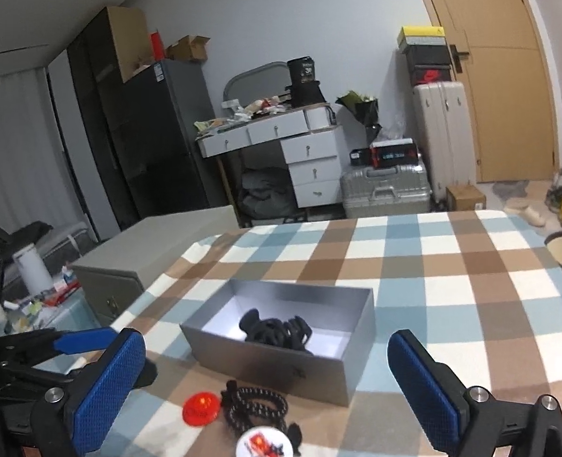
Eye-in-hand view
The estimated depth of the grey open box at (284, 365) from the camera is 23 cm.
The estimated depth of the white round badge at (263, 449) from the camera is 17 cm.
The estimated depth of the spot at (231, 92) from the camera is 215 cm.
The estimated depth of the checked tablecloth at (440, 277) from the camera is 35 cm.
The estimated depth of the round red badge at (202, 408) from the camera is 24 cm.
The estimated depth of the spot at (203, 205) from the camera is 217 cm.
